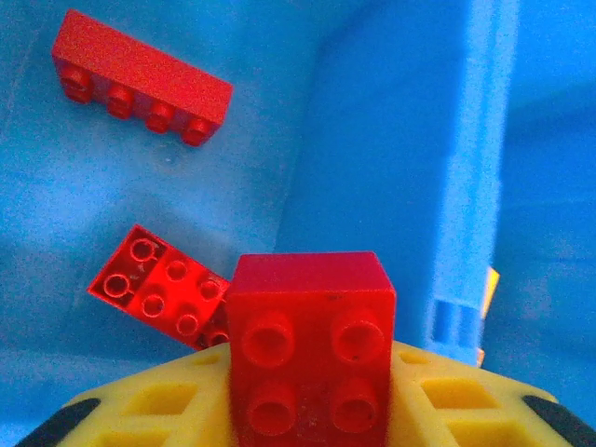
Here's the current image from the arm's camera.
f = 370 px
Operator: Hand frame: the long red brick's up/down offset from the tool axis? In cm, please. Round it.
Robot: up: 6
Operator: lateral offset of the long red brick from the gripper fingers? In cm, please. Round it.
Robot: left: 7
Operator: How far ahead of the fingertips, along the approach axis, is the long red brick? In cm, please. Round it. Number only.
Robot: 8
